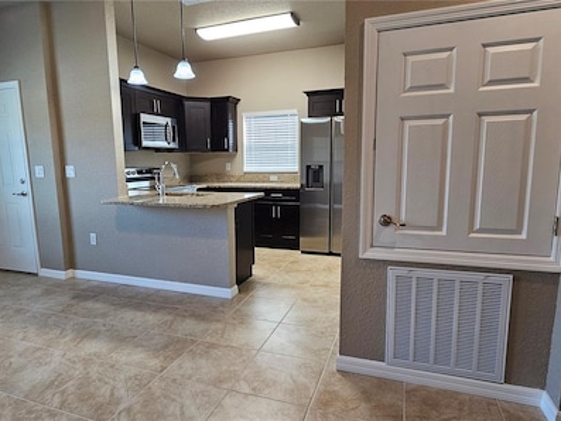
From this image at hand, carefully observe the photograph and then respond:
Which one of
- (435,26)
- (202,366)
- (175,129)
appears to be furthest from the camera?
(175,129)

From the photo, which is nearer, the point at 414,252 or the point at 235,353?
the point at 414,252

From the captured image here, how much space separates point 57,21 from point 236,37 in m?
1.99

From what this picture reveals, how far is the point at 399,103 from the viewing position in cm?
178

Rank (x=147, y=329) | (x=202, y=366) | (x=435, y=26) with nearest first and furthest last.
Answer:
1. (x=435, y=26)
2. (x=202, y=366)
3. (x=147, y=329)

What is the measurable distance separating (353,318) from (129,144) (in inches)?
136

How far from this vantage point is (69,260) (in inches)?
147

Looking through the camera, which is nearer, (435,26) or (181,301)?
(435,26)

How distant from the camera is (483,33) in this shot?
163 centimetres

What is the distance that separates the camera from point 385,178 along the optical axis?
185 centimetres

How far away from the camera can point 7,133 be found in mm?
3623

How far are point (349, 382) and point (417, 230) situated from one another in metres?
0.91

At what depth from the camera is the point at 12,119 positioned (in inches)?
141

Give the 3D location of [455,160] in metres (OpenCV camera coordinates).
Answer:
(0.83, -0.24, 1.75)

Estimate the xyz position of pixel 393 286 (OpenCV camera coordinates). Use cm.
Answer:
(59, 40, 193)

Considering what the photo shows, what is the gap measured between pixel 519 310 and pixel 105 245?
135 inches

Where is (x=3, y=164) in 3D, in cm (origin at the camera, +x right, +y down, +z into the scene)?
(-295, -49, 373)

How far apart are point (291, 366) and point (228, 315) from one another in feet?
2.78

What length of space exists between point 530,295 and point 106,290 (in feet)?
10.8

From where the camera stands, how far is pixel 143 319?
2.77 m

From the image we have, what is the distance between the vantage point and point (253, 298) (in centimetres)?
319

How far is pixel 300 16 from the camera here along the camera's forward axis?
154 inches

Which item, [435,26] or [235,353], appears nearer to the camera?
[435,26]
